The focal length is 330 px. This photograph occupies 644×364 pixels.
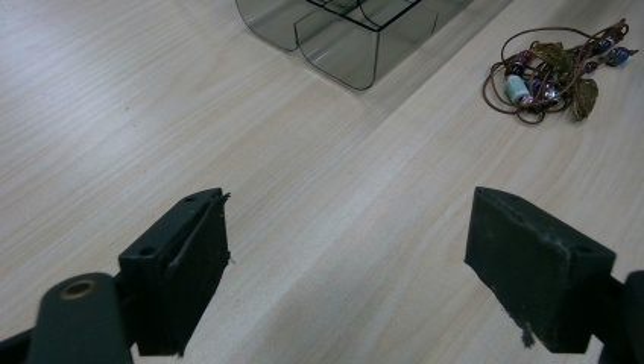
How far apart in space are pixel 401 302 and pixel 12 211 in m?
0.196

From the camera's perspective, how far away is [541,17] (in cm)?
23.0

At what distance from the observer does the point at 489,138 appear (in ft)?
0.576

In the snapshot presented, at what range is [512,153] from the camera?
17.0 cm

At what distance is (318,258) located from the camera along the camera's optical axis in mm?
146

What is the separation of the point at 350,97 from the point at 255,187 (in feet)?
0.261

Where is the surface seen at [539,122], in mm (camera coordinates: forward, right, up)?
(180, 120, 33)

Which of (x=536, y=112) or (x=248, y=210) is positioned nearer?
(x=248, y=210)

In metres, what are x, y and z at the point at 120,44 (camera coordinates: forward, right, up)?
(0.240, -0.148, 0.101)

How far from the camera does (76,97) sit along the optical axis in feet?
0.693

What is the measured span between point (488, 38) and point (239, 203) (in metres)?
0.196

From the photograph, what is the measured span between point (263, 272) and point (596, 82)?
0.218 meters

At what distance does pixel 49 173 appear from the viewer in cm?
17.9

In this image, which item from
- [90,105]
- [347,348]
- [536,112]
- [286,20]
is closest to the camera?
[347,348]

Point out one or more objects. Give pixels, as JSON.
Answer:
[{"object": "necklace", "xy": [555, 72]}, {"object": "box", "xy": [342, 37]}]

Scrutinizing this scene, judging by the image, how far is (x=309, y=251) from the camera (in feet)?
0.485

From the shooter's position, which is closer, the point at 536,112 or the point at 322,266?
the point at 322,266

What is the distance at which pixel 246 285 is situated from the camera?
0.141 m
